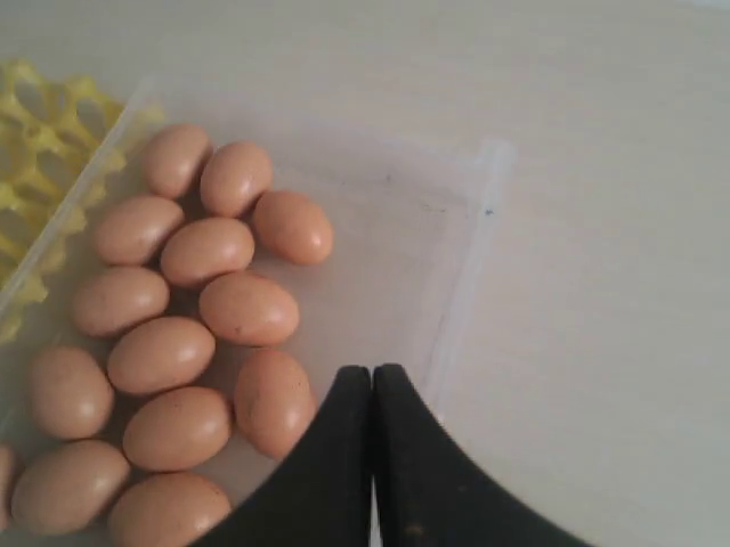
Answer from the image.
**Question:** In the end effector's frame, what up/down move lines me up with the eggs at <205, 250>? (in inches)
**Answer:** The gripper should go 1.6 inches down.

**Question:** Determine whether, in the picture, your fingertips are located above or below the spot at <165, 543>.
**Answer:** The fingertips appear above the spot at <165, 543> in the picture.

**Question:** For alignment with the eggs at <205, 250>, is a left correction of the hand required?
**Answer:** yes

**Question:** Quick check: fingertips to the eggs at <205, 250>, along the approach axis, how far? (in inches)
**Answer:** Looks like 8.4 inches.

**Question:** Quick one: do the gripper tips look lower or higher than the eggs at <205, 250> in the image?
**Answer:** The gripper tips are lower in the image.

